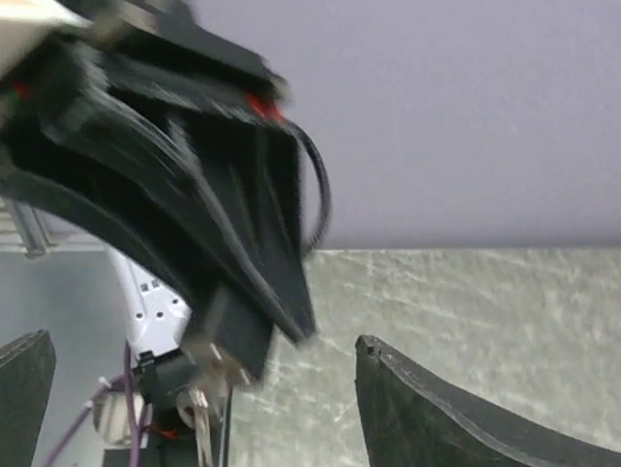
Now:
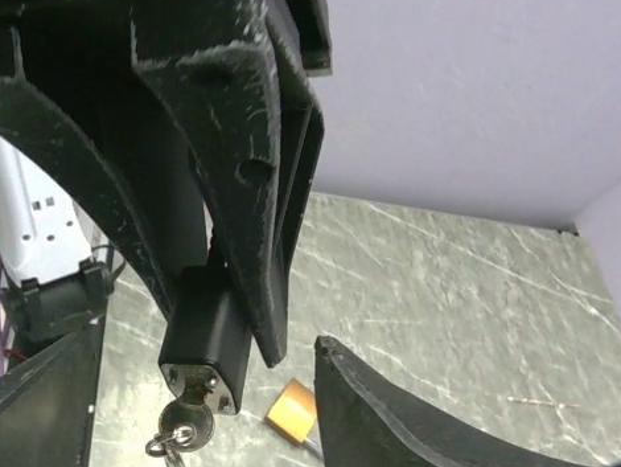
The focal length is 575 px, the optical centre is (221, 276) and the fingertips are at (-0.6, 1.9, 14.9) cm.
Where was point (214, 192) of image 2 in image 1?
[172, 208]
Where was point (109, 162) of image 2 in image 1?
[105, 209]
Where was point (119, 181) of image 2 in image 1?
[122, 223]
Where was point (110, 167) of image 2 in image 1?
[109, 213]
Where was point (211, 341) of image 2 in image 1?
[211, 320]
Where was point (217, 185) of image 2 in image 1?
[168, 201]
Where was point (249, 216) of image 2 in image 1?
[202, 217]
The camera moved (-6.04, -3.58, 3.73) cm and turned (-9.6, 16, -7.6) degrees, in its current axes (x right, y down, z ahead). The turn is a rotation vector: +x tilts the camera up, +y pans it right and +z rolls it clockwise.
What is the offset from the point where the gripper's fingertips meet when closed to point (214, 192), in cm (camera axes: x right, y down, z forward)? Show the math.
Match in image 1: (172, 208)
Lens distortion: small
Corrected for the turn = (172, 208) rotated by (9.6, -16, 7.6) degrees = (14, 81)
Disparity in x = 14 - 214 = -200 px
Pixels from centre = 14 - 221 = -207 px
Depth = (focal length * move right - pixels from centre * move ahead) / disparity = (575 * (-6.04) - (-207) * 3.73) / (-200) = (-3473 - (-772.11)) / (-200) = -2700.89 / (-200) = 13.5 cm
Right of the camera = (x - centre x) * depth / focal length = (214 - 221) * 13.5 / 575 = -0.2 cm
Down from the camera = (y - centre y) * depth / focal length = (192 - 276) * 13.5 / 575 = -2.0 cm
From the fingertips = (right, down, depth) - fingertips = (-0.2, -2.0, 13.5) - (-0.6, 1.9, 14.9) = (0.4, -3.9, -1.4) cm
Is that point where the fingertips would close? no
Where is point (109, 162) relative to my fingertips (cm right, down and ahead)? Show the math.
Match in image 1: (105, 209)
Lens distortion: small
Corrected for the turn = (105, 209) rotated by (9.6, -16, 7.6) degrees = (-67, 67)
Disparity in x = -67 - 109 = -176 px
Pixels from centre = -67 - 221 = -288 px
Depth = (focal length * move right - pixels from centre * move ahead) / disparity = (575 * (-6.04) - (-288) * 3.73) / (-176) = (-3473 - (-1074.24)) / (-176) = -2398.76 / (-176) = 13.6 cm
Right of the camera = (x - centre x) * depth / focal length = (109 - 221) * 13.6 / 575 = -2.6 cm
Down from the camera = (y - centre y) * depth / focal length = (162 - 276) * 13.6 / 575 = -2.7 cm
From the fingertips = (right, down, depth) - fingertips = (-2.6, -2.7, 13.6) - (-0.6, 1.9, 14.9) = (-2.0, -4.6, -1.3) cm
Is that point where the fingertips would close? no
